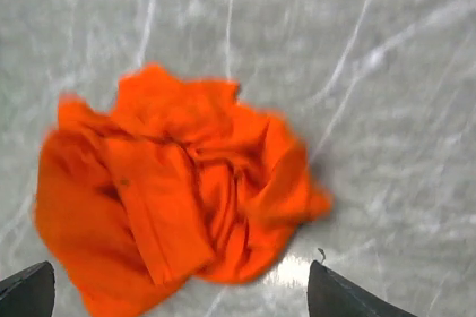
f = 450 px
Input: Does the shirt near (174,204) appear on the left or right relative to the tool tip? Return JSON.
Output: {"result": "left"}
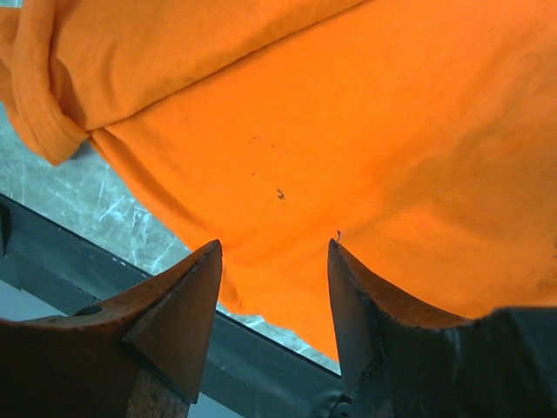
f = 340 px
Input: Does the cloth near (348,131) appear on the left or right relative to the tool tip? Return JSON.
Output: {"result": "right"}
